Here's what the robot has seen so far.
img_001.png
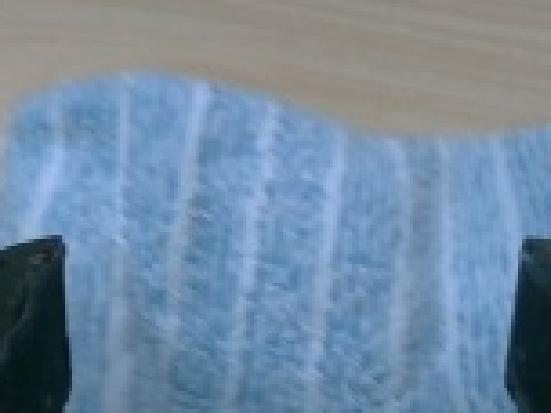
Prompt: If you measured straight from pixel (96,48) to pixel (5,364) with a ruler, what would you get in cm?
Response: They're about 15.8 centimeters apart.

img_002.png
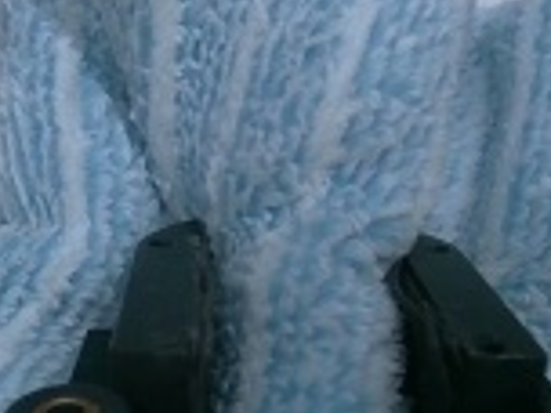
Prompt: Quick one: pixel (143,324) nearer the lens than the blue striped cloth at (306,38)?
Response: yes

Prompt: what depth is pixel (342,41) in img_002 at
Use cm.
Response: The depth is 9.6 centimeters.

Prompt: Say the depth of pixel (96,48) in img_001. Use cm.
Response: Close to 21.8 centimeters.

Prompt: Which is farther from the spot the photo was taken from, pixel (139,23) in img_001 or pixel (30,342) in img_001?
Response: It would be pixel (139,23) in img_001.

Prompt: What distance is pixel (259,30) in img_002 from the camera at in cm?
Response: 9.8 centimeters, roughly.

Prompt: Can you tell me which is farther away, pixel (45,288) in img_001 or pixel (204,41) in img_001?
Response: Probably pixel (204,41) in img_001.

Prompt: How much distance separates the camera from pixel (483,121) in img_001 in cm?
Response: Around 19.6 centimeters.

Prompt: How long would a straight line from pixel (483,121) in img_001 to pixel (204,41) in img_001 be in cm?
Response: I'd say 7.8 centimeters.

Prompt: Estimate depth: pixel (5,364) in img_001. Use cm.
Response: 7.4 centimeters or so.

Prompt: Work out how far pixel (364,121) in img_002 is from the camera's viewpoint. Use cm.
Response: Roughly 9.5 centimeters.

